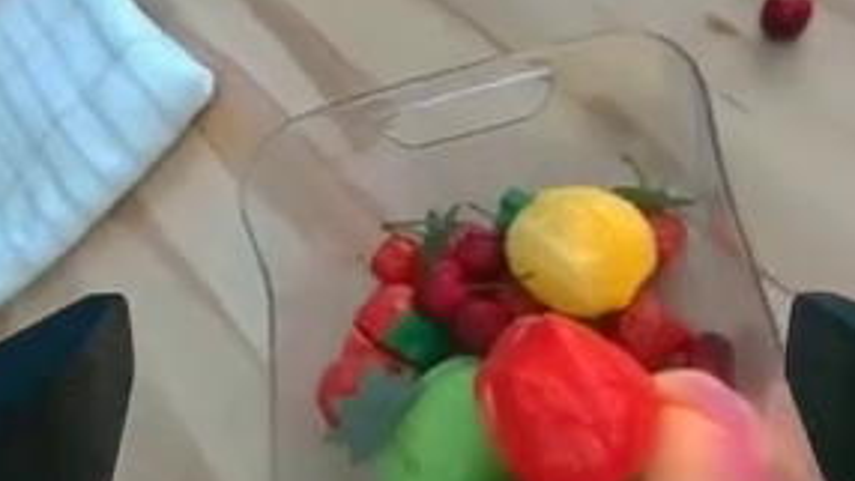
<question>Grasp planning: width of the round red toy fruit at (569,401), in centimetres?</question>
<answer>Roughly 6 cm</answer>
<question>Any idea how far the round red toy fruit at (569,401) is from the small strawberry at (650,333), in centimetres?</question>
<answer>Roughly 7 cm</answer>
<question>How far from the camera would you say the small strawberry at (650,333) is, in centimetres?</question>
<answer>Roughly 36 cm</answer>
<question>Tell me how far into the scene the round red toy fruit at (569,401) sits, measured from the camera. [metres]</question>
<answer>Roughly 0.31 m</answer>
